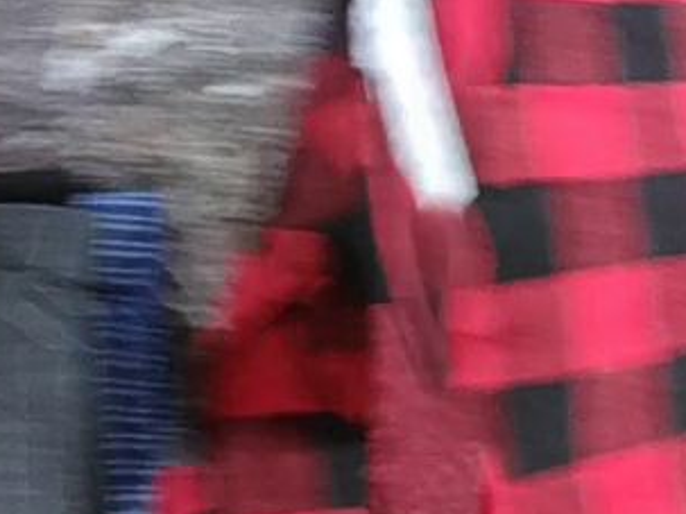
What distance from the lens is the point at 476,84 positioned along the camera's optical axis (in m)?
0.298

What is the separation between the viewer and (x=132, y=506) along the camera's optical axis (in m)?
0.241

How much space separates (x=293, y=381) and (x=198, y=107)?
0.352 ft

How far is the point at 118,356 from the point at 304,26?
0.472 ft

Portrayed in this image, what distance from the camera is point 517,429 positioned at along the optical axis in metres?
0.295

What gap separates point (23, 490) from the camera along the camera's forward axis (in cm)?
18.6

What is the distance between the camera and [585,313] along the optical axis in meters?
0.305

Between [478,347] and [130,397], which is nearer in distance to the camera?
[130,397]

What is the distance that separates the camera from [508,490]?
291mm

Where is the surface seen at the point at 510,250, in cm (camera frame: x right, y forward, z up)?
(6.5, 29.9, 0.3)

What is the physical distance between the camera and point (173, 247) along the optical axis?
0.280 m

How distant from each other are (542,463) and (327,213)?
13.1 cm

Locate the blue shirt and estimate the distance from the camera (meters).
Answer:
[130, 340], 0.252 meters

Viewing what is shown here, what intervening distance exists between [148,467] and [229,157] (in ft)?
0.379

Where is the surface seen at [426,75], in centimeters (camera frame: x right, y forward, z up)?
(3.2, 29.2, 6.9)

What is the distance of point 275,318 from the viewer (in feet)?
0.917

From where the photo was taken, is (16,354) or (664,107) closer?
(16,354)

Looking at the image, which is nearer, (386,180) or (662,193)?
(386,180)
